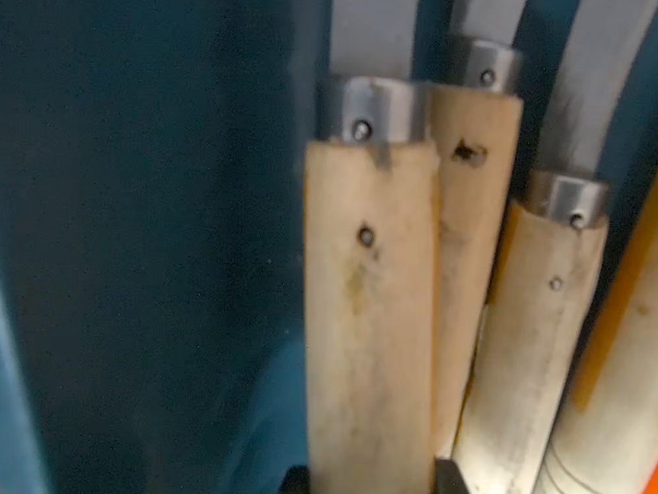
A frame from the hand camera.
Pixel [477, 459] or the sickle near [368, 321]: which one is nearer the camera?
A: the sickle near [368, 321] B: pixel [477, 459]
A
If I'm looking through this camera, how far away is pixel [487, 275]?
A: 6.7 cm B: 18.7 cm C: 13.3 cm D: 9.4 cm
D
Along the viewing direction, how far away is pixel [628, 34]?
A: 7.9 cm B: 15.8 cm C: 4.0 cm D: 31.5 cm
A
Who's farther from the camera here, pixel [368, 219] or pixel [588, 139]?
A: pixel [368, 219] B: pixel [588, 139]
B
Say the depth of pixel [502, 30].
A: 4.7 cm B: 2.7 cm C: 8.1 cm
C
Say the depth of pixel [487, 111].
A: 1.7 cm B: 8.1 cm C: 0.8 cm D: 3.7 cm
B
